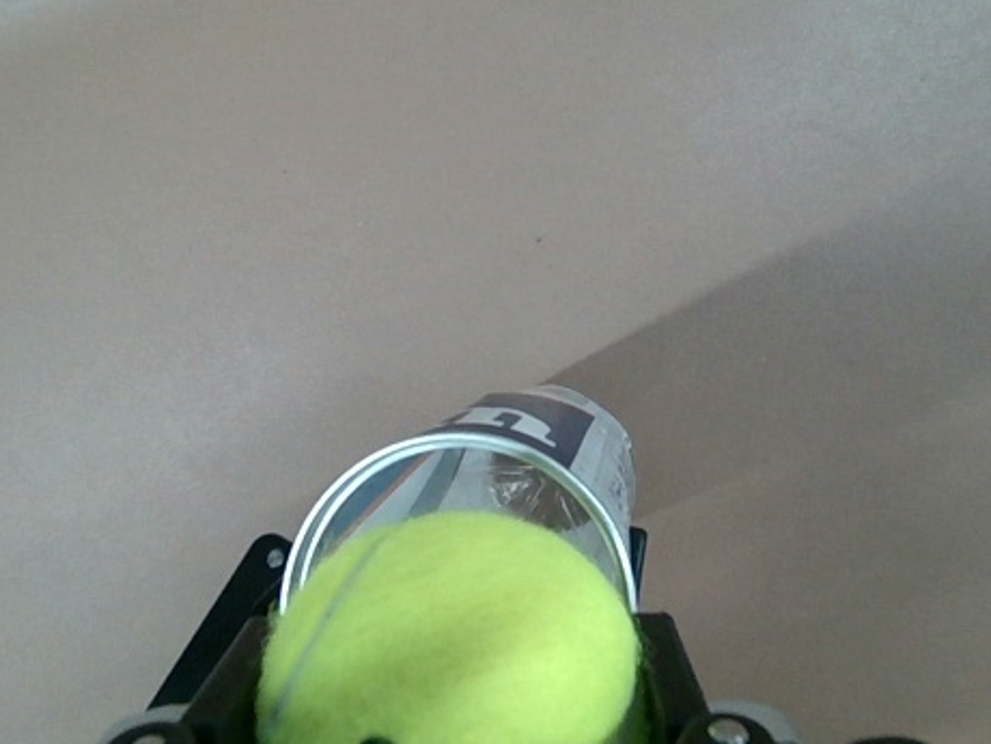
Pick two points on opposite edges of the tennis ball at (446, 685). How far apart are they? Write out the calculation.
Physical size: about 5.7 cm
Endpoints: (259, 685), (636, 685)
Size in the image = 636 - 259 = 377 px
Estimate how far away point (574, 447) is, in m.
0.205
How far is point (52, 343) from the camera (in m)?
0.400
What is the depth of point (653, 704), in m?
0.123
